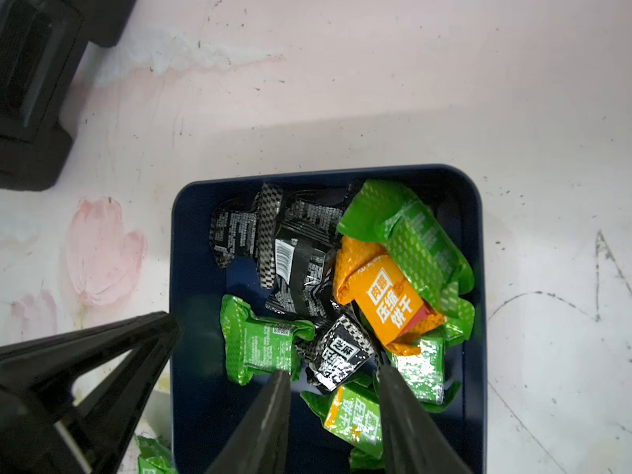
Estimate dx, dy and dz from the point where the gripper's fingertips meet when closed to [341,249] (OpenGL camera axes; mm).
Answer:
(10, 42, -73)

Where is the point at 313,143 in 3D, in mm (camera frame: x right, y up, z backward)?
(-2, 69, -210)

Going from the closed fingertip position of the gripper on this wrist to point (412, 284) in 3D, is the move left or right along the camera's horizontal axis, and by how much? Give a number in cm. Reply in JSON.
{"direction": "right", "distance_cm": 4.6}

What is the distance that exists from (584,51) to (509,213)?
3.97 inches

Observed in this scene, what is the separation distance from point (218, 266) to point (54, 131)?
224 mm

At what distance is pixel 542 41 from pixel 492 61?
2.9 centimetres

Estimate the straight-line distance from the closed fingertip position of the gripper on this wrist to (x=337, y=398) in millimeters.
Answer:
99

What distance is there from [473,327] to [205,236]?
0.188 metres

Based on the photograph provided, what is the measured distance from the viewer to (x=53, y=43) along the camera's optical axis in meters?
0.244

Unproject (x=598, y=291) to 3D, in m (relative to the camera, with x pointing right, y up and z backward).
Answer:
(0.171, -0.031, -0.151)

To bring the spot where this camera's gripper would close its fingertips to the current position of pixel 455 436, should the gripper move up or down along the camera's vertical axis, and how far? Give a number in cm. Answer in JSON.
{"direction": "down", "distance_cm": 7.6}

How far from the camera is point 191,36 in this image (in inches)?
9.78

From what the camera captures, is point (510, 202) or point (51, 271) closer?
point (510, 202)

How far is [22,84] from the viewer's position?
0.255 metres

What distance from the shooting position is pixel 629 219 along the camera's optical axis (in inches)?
5.73

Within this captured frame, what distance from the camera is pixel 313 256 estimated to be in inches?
6.56

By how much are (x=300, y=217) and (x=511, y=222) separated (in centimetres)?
13.8

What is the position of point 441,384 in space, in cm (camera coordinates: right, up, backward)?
(7.6, -8.3, -15.7)

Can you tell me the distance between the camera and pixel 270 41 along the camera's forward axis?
0.222 metres

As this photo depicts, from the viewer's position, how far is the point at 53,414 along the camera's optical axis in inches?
4.36

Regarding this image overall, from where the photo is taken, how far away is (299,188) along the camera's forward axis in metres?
0.190

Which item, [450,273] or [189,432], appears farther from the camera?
[189,432]

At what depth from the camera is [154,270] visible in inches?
10.37

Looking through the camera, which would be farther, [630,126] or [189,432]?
[189,432]

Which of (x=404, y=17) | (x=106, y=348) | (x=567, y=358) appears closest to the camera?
(x=106, y=348)

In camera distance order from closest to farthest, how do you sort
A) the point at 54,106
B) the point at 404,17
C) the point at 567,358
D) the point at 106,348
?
1. the point at 106,348
2. the point at 567,358
3. the point at 404,17
4. the point at 54,106

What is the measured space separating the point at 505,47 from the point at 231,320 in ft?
0.866
